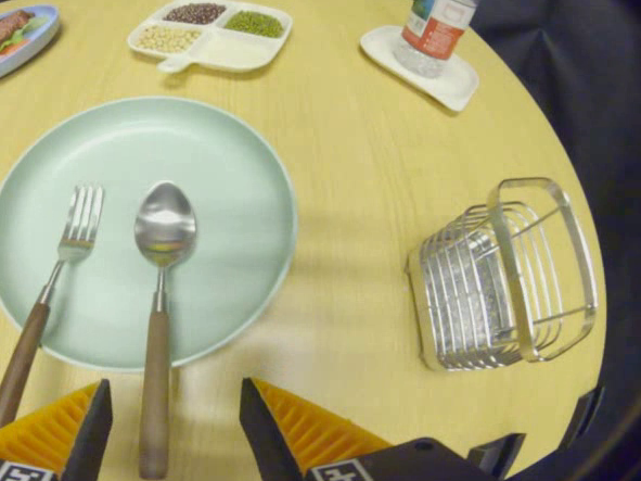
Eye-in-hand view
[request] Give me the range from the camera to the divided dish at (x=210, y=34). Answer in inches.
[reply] Around 11.4 in
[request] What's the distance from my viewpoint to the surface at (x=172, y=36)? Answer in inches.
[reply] Around 11.1 in
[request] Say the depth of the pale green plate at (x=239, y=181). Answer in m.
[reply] Around 0.231 m
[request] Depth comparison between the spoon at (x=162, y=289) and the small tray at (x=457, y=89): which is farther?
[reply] The small tray
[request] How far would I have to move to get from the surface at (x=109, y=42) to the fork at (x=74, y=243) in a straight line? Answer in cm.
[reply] Around 29.1 cm
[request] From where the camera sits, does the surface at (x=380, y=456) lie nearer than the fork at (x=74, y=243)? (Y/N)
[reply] Y
